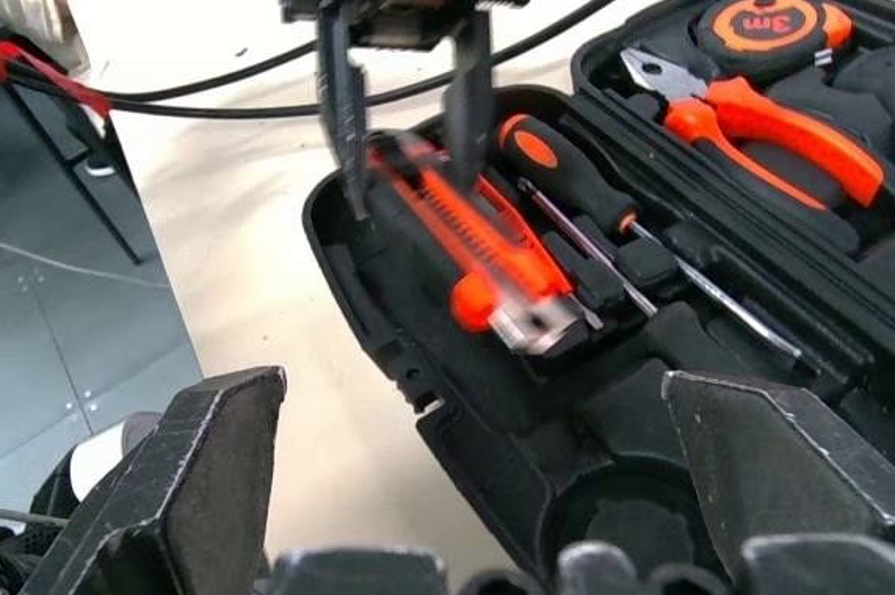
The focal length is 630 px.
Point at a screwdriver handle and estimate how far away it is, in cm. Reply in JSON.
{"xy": [544, 157], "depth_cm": 27.1}
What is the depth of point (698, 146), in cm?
25.8
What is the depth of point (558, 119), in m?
0.29
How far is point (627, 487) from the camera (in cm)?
19.5
